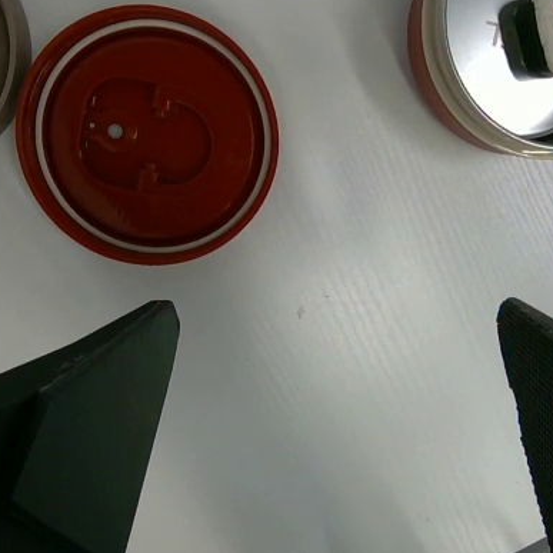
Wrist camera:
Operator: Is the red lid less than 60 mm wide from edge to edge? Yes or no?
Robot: no
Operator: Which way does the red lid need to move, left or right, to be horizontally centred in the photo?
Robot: right
